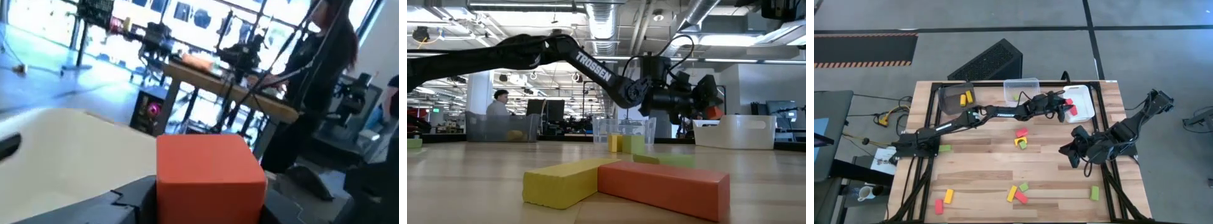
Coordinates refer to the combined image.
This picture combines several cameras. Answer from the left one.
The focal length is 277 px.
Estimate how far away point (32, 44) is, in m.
4.234
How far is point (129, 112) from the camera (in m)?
3.175
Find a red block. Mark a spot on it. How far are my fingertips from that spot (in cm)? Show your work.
Where the fingertips would meet: pixel (197, 190), depth ≈ 11.0 cm
Red block: pixel (208, 202), depth ≈ 7.9 cm
Forward = object depth − fingertip depth = 7.9 − 11.0 = -3.1 cm
Right of the fingertips ≈ 0.0 cm
Down from the fingertips ≈ -0.2 cm
Straight-line distance = √(forward² + right² + down²) = √((-3.1)² + 0.0² + (-0.2)²) = 3.1 cm
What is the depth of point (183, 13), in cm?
399.9
